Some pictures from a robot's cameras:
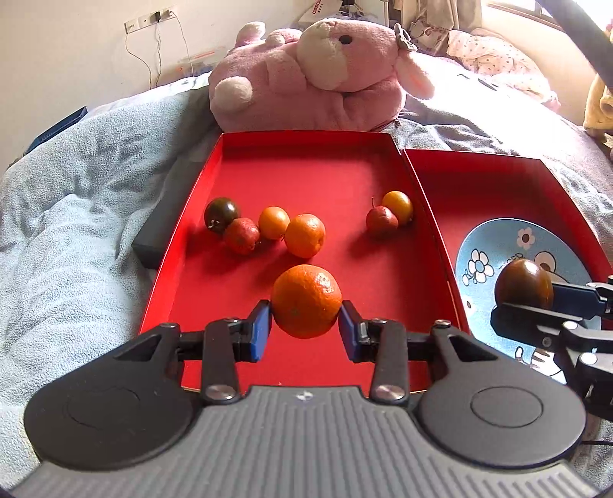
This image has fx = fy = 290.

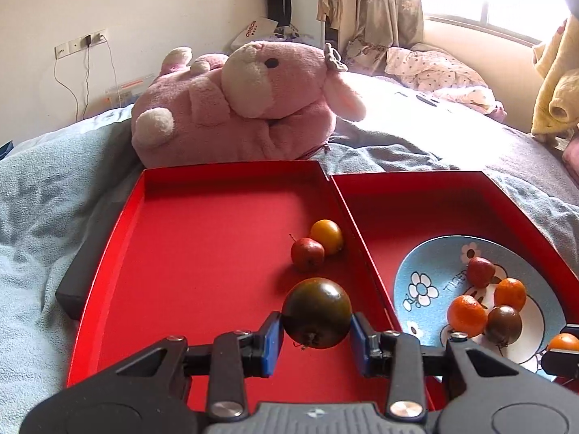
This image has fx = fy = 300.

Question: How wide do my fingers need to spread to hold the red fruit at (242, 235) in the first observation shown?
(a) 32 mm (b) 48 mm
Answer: (a) 32 mm

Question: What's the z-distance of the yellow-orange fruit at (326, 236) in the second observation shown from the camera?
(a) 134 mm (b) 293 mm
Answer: (b) 293 mm

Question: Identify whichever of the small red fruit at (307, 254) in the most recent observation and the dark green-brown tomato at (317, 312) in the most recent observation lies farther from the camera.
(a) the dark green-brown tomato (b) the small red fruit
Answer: (b) the small red fruit

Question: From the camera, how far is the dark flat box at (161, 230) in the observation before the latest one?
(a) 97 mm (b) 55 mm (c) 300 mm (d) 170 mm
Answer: (c) 300 mm

